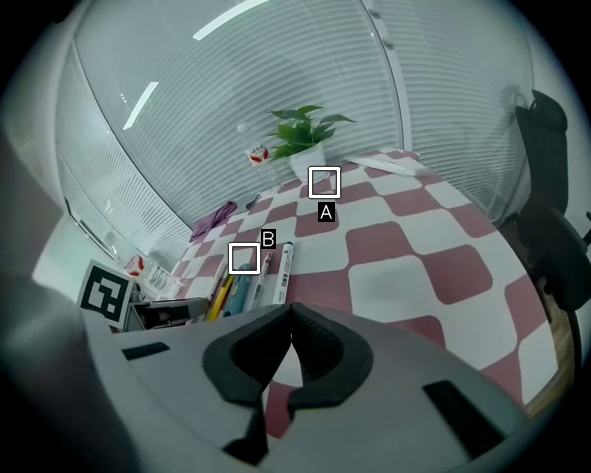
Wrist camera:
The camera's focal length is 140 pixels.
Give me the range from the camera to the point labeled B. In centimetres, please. 27.6
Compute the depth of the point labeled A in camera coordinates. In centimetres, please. 35.8
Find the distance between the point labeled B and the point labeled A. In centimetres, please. 27.7
